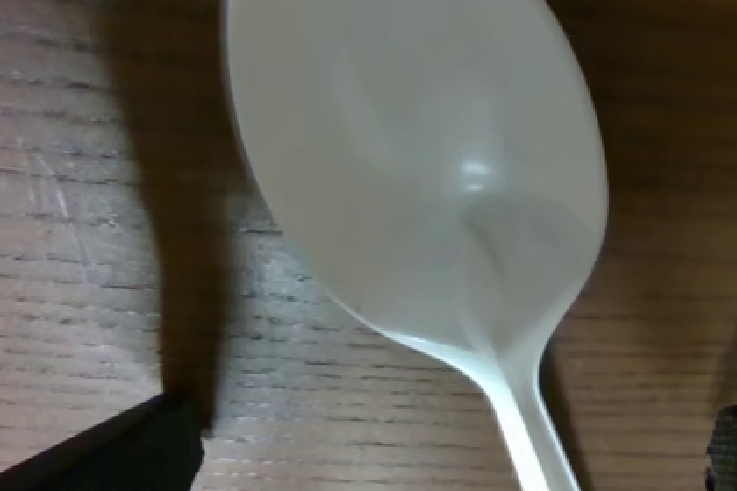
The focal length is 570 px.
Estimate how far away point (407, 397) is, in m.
0.098
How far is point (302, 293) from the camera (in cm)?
8.6
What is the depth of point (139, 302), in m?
0.085
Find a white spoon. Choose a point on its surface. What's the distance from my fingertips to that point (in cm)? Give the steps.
Where the fingertips would meet: at (448, 447), depth ≈ 9.5 cm
White spoon: at (416, 125), depth ≈ 7.3 cm
Forward = object depth − fingertip depth = 7.3 − 9.5 = -2.2 cm
Right of the fingertips ≈ -0.4 cm
Down from the fingertips ≈ -4.9 cm
Straight-line distance = √(forward² + right² + down²) = √((-2.2)² + (-0.4)² + (-4.9)²) = 5.4 cm
